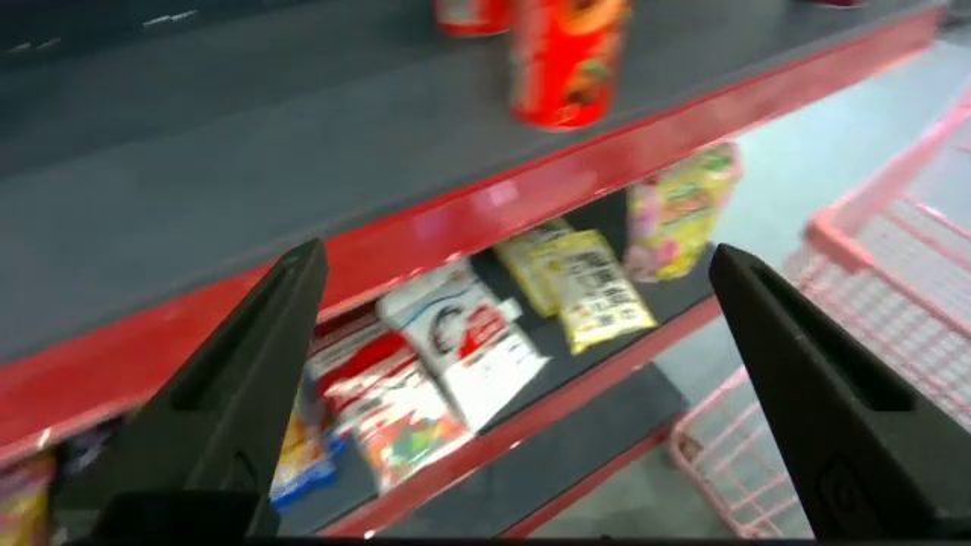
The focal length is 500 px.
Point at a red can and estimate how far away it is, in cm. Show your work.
Pixel: (568, 32)
Edge pixels: (513, 65), (616, 65)
Apparent size = 616 - 513 = 103 px
Actual size ≈ 6.2 cm
Depth = focal length · actual size / apparent size = 500 · 6.2 / 103 = 30.1 cm
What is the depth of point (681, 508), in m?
1.072
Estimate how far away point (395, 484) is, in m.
0.591
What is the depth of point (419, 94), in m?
0.355
